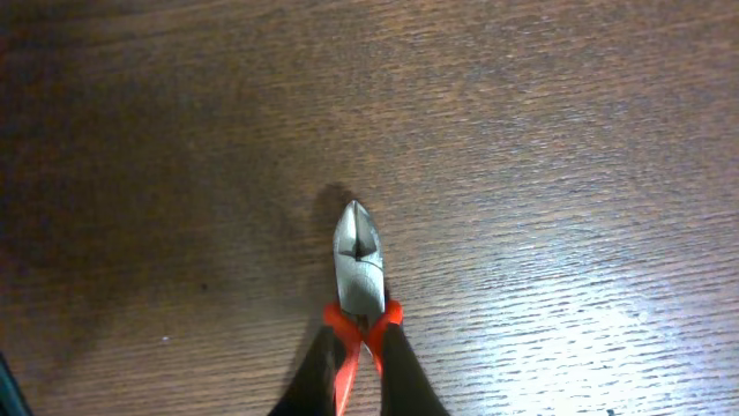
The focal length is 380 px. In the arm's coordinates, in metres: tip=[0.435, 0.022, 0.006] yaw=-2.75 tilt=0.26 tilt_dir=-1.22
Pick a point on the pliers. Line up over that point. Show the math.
Pliers: at (363, 319)
Spot straight below the gripper: (365, 329)
Error right in the image ≈ -0.001 m
Error up in the image ≈ 0.003 m
Image right, in the arm's axes = (cos(yaw), sin(yaw)) = (cos(-2.75), sin(-2.75)) = (-0.924, -0.382)
Image up, in the arm's axes = (-sin(yaw), cos(yaw)) = (0.382, -0.924)
Move = error right · image right + error up · image up = -0.001 · (-0.924, -0.382) + 0.003 · (0.382, -0.924) = (0.002, -0.002) m
New position = tip + move = (0.435, 0.022) + (0.002, -0.002) = (0.437, 0.020) m
Length of the move = √(0.002² + (-0.002)²) = 0.003 m
Lined up to begin with (within 0.02 m)? 0.003 < 0.02, so yes
